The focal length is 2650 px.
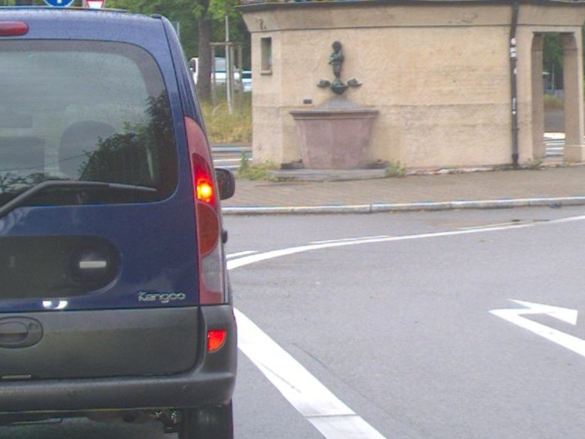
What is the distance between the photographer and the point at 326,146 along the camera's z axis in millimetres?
39106

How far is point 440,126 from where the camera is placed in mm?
38562

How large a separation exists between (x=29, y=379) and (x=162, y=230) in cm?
67

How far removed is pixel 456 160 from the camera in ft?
127

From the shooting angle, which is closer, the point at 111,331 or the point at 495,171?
the point at 111,331

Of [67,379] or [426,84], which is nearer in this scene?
[67,379]

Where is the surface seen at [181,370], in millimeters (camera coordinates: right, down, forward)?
(-386, 521, 9225)

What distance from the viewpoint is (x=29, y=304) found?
9069 mm

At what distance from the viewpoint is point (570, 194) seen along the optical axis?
34.1 meters

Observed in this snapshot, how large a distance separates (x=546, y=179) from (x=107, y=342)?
91.3 ft

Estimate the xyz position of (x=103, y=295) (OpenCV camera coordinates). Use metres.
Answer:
(-0.64, 0.26, 9.04)

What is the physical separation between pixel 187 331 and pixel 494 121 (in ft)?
97.8

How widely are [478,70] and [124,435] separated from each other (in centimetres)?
2963

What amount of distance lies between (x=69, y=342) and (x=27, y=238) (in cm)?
38

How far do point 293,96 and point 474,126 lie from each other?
10.3 feet

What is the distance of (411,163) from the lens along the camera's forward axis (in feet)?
126

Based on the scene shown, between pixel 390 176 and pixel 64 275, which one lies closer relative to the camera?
pixel 64 275

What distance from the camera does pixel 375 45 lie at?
38.8 metres

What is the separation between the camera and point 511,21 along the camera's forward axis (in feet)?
127

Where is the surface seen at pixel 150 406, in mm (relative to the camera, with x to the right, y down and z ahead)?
(-485, 633, 9079)

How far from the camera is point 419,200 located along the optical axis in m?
33.6
